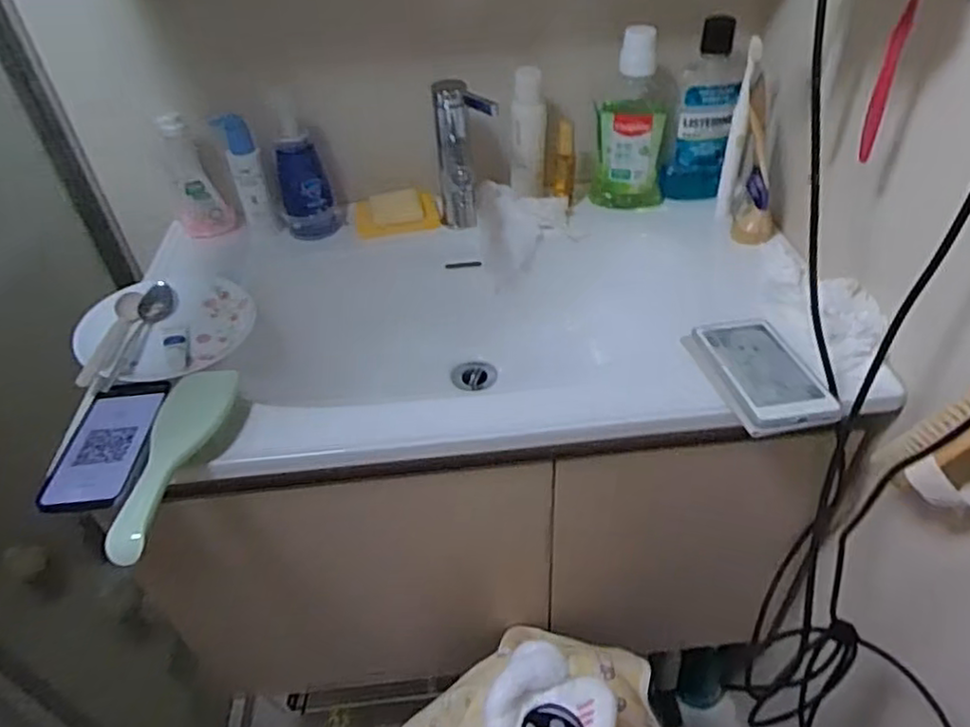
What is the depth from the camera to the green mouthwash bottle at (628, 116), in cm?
85.3
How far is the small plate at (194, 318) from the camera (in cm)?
74.7
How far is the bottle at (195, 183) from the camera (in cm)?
86.2
